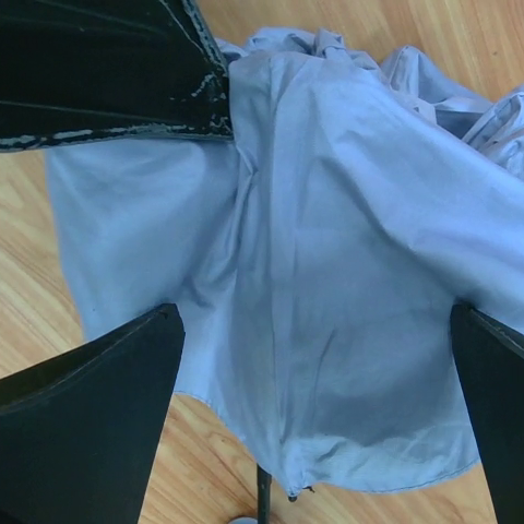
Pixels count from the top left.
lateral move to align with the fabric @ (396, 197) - right: 3 centimetres
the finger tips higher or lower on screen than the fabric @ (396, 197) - lower
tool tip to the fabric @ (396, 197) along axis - 1 centimetre
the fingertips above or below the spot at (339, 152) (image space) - below
